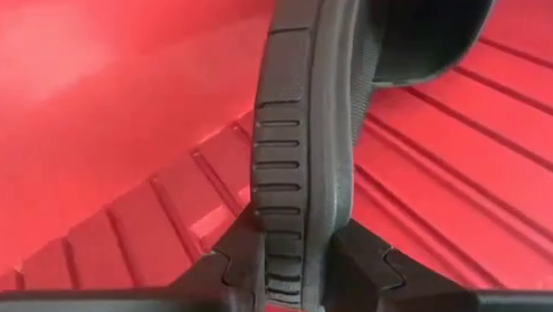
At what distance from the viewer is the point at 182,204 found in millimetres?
208

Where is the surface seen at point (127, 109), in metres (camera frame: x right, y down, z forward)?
(-0.081, -0.025, 0.191)

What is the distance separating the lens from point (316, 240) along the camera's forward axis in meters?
0.083

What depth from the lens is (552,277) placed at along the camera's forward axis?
0.487ft

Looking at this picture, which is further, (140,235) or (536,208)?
(140,235)

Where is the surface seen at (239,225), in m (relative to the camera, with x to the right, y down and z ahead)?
(-0.009, 0.017, 0.087)

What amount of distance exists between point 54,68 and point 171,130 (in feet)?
0.233

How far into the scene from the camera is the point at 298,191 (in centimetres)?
8.2

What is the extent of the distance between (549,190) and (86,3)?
22.3 centimetres

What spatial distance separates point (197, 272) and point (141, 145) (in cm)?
16.2

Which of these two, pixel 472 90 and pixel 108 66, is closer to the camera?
pixel 108 66

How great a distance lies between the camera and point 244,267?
0.065 meters

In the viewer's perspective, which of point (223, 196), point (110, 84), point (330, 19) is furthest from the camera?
point (223, 196)

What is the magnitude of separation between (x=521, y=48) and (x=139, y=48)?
21.6 centimetres

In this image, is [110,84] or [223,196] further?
[223,196]

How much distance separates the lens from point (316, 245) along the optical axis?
8.3cm

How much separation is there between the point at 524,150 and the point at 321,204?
0.151 meters

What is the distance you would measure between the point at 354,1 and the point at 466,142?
0.139 m

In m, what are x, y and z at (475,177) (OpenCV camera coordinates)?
(0.097, 0.010, 0.181)

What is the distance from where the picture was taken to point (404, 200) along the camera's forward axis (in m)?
0.182

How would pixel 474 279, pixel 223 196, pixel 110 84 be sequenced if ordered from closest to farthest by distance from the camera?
1. pixel 474 279
2. pixel 110 84
3. pixel 223 196

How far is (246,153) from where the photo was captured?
22.1cm

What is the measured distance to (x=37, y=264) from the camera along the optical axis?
20.3 cm
